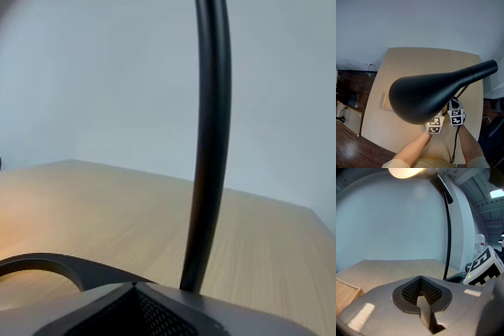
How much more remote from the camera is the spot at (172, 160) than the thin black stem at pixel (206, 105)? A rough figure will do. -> 0.55 m behind.
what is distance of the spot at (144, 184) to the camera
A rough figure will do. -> Close to 0.49 m.
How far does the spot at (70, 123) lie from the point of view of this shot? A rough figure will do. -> Maybe 0.79 m.
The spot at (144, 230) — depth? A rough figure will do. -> It's roughly 0.24 m from the lens.
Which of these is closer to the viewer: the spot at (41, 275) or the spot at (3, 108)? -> It looks like the spot at (41, 275) is nearer.
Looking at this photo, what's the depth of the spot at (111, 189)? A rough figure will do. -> 0.41 m or so.
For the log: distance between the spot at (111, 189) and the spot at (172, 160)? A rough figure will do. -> Straight line: 0.26 m.
